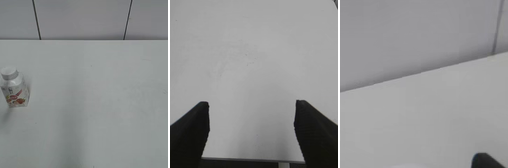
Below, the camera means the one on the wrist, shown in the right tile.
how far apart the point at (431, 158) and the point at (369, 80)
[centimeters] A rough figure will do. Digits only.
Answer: 26
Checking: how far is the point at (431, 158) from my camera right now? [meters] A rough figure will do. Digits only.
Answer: 0.36
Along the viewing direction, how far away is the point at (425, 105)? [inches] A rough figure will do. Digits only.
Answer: 18
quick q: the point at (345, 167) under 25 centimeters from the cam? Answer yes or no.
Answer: No.
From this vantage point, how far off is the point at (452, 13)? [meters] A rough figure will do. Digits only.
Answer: 0.60
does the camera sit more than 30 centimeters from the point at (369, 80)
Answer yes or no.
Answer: Yes.
